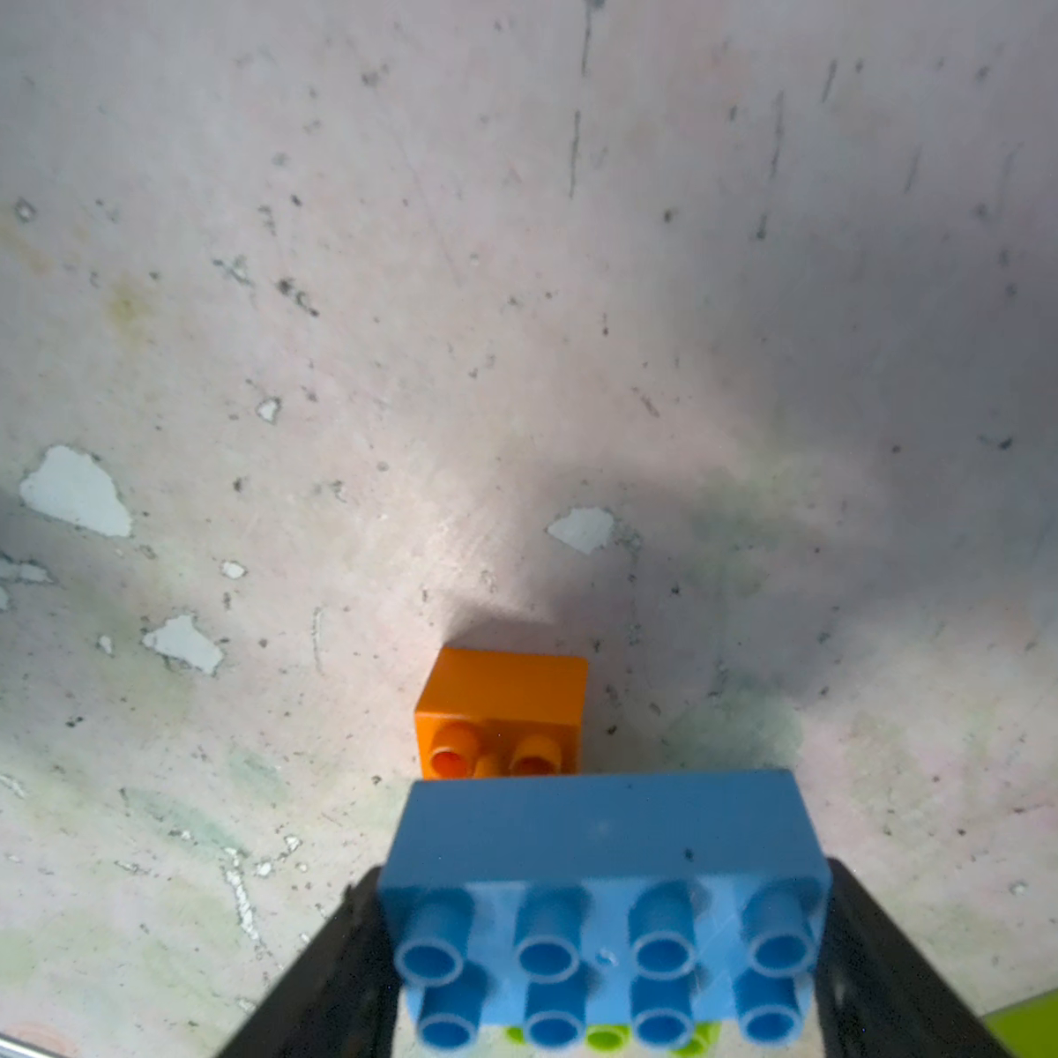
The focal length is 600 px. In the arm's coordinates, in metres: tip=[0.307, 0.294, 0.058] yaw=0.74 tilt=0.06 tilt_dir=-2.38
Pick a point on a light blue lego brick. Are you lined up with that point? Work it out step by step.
Light blue lego brick: pixel (606, 843)
Going straight down, the gripper lands at: (593, 886)
Offset right in the image ≈ 0.001 m
Offset up in the image ≈ 0.016 m
Image right, in the arm's axes = (cos(yaw), sin(yaw)) = (cos(0.74), sin(0.74)) = (0.738, 0.674)
Image up, in the arm's axes = (-sin(yaw), cos(yaw)) = (-0.674, 0.738)
Move = offset right * image right + offset up * image up = 0.001 * (0.738, 0.674) + 0.016 * (-0.674, 0.738) = (-0.010, 0.012) m
New position = tip + move = (0.307, 0.294) + (-0.010, 0.012) = (0.297, 0.306) m
Length of the move = sqrt((-0.010)^2 + 0.012^2) = 0.016 m
Lined up (within 0.02 m)? 0.016 < 0.02, so yes
